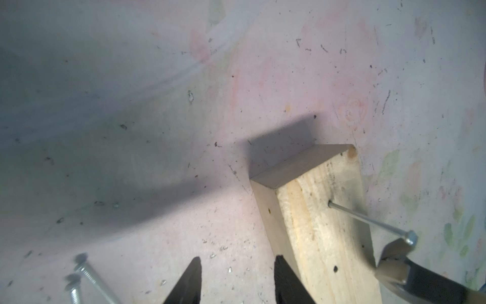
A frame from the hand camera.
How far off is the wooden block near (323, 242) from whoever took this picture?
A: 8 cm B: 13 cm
B
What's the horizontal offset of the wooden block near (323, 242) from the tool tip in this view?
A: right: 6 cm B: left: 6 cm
A
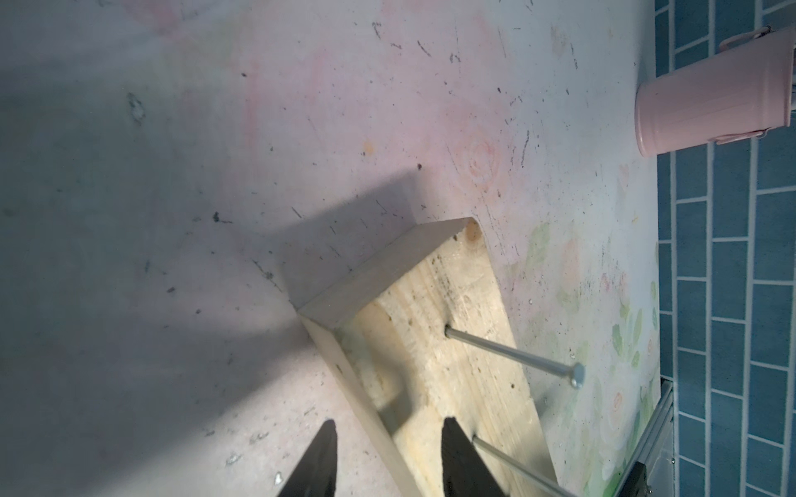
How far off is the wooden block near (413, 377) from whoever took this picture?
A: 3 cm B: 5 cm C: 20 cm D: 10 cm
D
